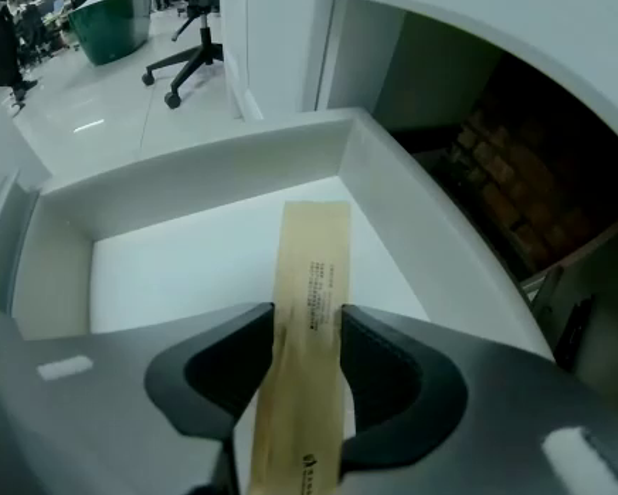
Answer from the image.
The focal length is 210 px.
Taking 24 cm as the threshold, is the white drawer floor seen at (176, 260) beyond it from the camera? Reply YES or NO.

NO.

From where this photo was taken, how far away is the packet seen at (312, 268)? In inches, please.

I'd say 5.3 in.

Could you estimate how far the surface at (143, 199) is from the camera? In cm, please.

11.3 cm or so.

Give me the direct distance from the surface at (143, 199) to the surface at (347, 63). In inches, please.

Approximately 6.4 in.

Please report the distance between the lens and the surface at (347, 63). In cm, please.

I'd estimate 10.7 cm.

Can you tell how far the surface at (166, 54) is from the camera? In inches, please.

Maybe 35.0 in.

